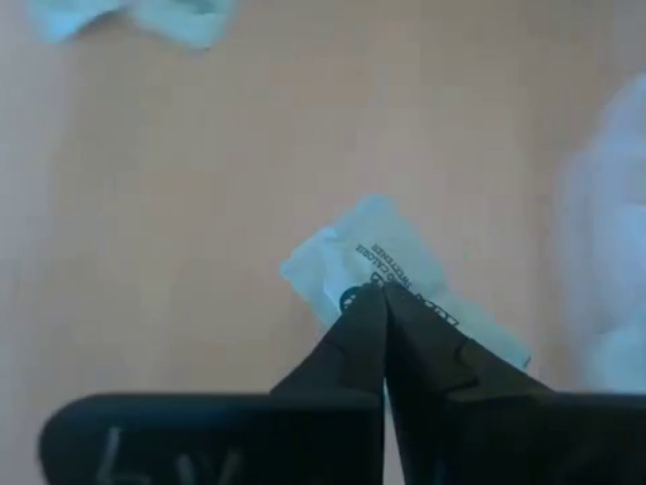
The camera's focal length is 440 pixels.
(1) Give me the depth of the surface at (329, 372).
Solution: 0.06 m
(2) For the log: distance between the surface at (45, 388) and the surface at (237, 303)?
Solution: 0.07 m
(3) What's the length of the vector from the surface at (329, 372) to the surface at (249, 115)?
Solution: 0.14 m
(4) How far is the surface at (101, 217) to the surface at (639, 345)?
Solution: 0.20 m
